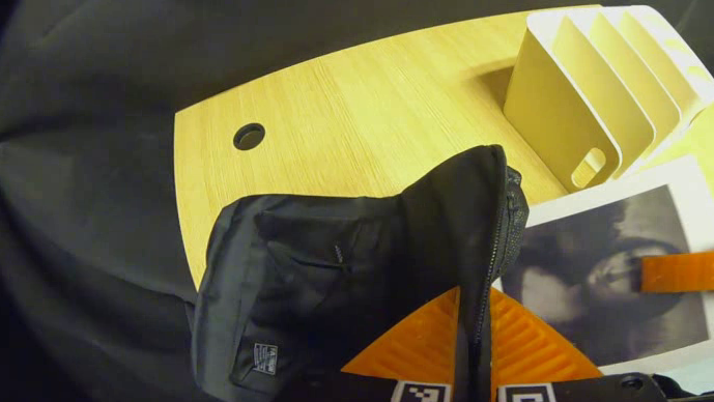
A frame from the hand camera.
Estimate the distance between the camera and the spot at x=396, y=344. -> 100 millimeters.
What's the depth of the spot at x=395, y=382 in this frame? -> 75 millimeters.
Tell me how far it is between the spot at x=423, y=126 and the spot at x=274, y=160. -> 240 millimeters.
